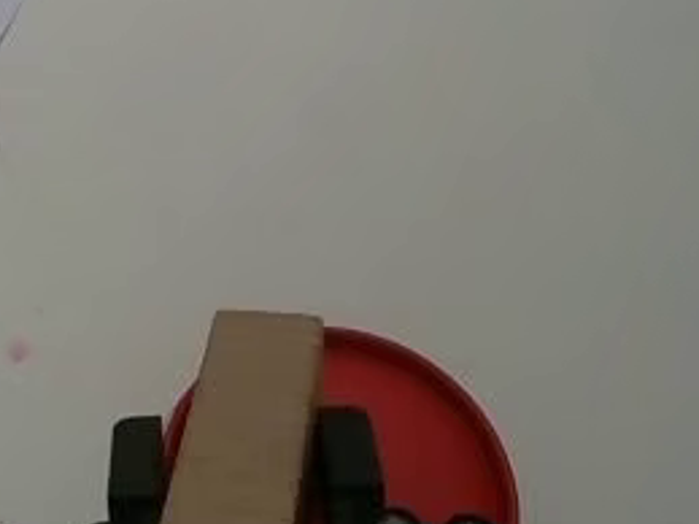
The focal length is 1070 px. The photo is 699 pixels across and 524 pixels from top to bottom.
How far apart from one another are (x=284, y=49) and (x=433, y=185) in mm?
53

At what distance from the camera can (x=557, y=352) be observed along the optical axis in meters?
0.240

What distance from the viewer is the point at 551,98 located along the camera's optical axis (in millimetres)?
285

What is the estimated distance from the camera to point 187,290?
22.4 centimetres

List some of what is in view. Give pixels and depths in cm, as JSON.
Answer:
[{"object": "stamp", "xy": [244, 474], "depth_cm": 15.2}]

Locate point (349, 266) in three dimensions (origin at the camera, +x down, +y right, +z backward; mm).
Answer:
(1, -1, -239)

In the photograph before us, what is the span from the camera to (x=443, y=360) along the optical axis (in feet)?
0.759

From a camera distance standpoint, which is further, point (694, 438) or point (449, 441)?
point (694, 438)

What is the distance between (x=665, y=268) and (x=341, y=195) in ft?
0.257

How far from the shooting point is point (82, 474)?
195mm

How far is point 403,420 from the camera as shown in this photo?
197mm

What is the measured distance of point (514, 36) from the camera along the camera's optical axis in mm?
294

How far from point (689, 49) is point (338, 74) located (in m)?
0.105

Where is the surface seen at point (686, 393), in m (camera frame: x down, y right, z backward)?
(0.028, 0.072, -0.242)

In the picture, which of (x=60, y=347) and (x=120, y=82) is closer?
(x=60, y=347)

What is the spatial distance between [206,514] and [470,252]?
0.388 feet

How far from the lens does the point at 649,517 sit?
0.222 meters
